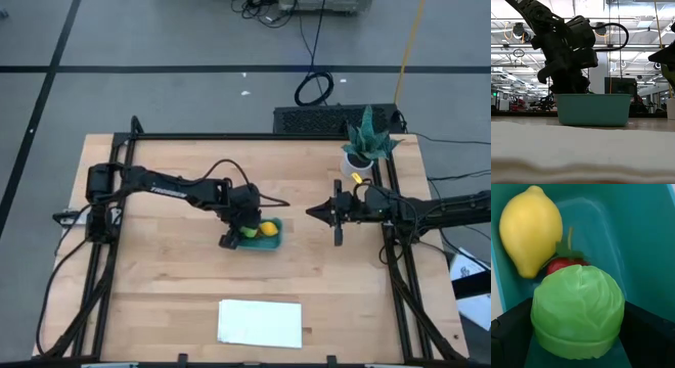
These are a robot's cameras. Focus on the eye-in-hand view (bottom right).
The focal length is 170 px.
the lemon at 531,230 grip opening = 4.4 centimeters
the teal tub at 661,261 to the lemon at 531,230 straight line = 8.0 centimeters
